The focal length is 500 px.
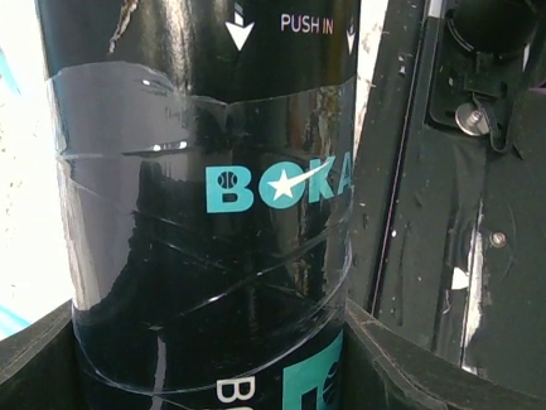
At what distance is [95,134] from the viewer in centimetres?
8.0

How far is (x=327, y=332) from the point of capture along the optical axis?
0.321 ft

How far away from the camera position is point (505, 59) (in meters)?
0.42

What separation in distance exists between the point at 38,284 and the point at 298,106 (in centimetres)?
29.5

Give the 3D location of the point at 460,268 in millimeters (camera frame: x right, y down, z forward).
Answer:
(133, 45, 359)

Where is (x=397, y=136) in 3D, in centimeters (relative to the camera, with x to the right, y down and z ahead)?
(9.7, -5.2, 39.8)

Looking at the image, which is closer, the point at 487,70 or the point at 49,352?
the point at 49,352

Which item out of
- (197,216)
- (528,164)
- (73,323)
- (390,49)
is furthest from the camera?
(390,49)

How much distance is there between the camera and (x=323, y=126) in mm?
86

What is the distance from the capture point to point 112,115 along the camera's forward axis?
0.254ft

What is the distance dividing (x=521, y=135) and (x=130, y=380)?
39.8cm

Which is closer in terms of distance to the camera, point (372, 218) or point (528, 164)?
point (372, 218)

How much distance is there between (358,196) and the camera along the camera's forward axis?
375mm

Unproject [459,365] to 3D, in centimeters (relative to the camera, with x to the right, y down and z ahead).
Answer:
(12.4, 10.7, 33.0)

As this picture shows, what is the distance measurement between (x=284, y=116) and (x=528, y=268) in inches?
13.42

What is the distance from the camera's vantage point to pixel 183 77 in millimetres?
75

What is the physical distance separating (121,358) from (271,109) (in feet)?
0.17

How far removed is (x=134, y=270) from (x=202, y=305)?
1.3cm

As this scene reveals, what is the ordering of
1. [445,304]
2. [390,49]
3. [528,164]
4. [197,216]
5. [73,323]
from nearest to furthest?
1. [197,216]
2. [73,323]
3. [445,304]
4. [528,164]
5. [390,49]

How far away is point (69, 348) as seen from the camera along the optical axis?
107mm

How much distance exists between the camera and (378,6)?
1.466 feet

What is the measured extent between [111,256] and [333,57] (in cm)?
5.1

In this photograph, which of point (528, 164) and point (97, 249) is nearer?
point (97, 249)
